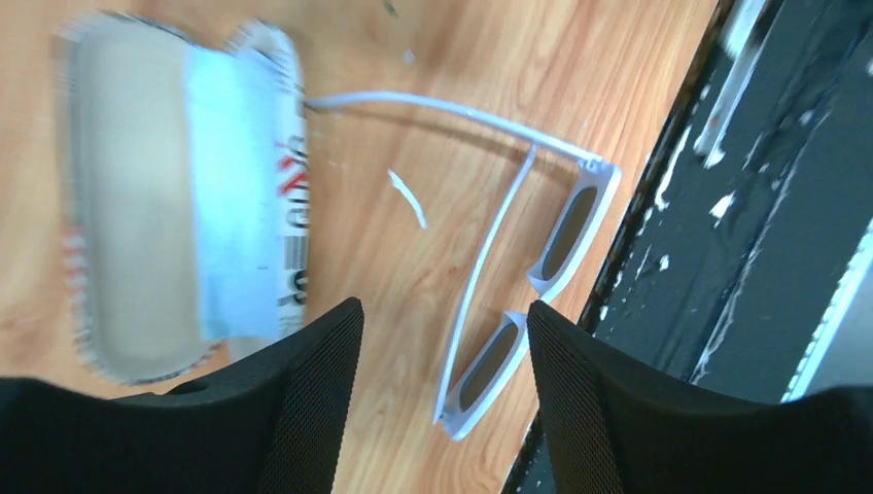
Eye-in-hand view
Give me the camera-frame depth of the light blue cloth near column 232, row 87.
20.6cm

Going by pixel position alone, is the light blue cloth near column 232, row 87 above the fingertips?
yes

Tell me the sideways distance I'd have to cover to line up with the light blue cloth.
left by 10.0cm

